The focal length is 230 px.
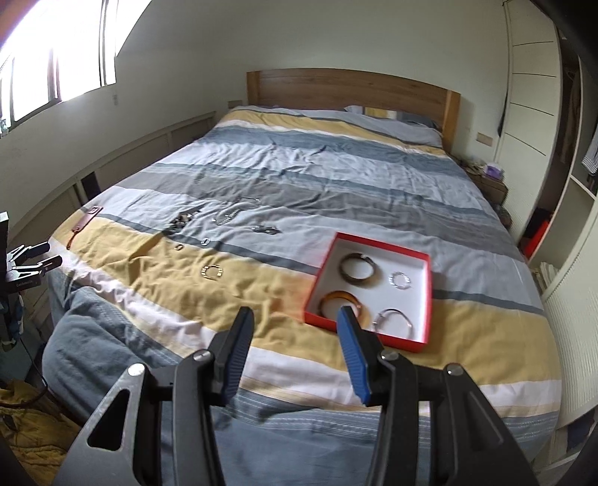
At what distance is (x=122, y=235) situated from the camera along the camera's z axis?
53.2 cm

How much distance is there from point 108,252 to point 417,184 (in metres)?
1.079

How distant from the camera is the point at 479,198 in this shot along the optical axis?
72.3 centimetres

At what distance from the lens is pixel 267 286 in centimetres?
41.5

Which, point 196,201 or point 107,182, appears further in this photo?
point 107,182

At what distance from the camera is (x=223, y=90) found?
5.976 feet

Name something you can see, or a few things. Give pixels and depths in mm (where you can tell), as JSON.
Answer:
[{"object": "striped duvet", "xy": [336, 176], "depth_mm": 796}, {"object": "shallow red cardboard tray", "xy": [385, 338]}]

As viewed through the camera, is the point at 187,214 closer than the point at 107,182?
Yes

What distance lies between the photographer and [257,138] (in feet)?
4.003

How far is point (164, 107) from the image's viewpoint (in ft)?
4.627

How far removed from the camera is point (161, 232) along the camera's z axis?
0.519m

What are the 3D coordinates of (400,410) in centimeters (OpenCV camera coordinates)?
(3.0, 4.6, 4.9)

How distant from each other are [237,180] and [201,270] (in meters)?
0.434

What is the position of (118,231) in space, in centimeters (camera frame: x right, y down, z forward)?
(-54.0, -6.1, 54.4)

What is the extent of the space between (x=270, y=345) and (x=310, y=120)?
4.964ft

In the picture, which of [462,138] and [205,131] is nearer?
[462,138]

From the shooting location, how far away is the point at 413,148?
47.54 inches

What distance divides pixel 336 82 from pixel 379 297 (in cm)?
183.0
